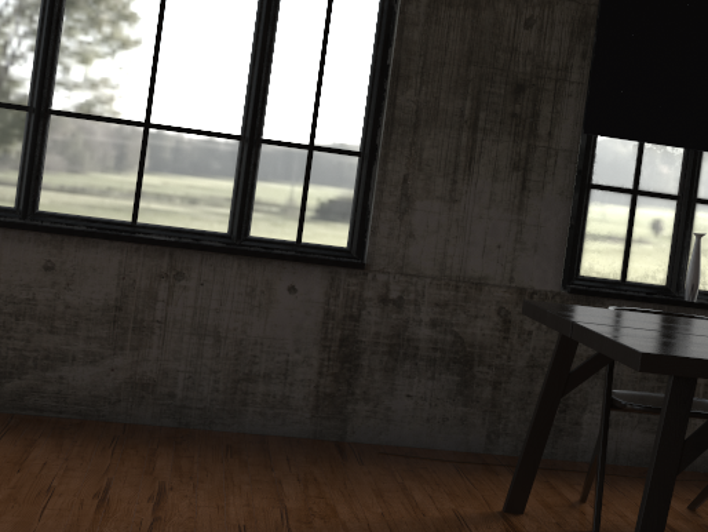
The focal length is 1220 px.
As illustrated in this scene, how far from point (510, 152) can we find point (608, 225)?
0.76m

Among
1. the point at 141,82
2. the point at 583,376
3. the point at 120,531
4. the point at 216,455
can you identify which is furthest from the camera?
the point at 141,82

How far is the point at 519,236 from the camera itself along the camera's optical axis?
6.91 m

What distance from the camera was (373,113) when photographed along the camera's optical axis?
6.82m

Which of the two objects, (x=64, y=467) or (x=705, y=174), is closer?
(x=64, y=467)

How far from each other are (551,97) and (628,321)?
2.06 meters

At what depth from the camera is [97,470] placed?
225 inches

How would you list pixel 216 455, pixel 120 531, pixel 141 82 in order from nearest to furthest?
1. pixel 120 531
2. pixel 216 455
3. pixel 141 82

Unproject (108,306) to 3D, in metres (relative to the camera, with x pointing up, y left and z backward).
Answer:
(-0.21, 1.30, -6.68)

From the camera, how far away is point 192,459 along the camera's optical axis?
20.0 ft

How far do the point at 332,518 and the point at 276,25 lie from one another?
2.81m

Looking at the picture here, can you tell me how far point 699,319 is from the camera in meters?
6.16

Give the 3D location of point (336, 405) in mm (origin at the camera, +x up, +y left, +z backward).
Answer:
(-772, 89, -6866)

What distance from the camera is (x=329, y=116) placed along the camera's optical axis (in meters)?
6.83

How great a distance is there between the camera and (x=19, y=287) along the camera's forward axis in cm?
662

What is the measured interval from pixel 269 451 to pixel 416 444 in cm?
92

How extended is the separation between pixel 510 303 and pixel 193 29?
91.5 inches

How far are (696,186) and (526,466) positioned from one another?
7.64ft

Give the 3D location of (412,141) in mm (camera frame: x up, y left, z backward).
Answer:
(695, -327, -6789)

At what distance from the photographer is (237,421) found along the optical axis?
6.81m

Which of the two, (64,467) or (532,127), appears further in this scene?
(532,127)

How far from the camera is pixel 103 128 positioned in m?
6.70
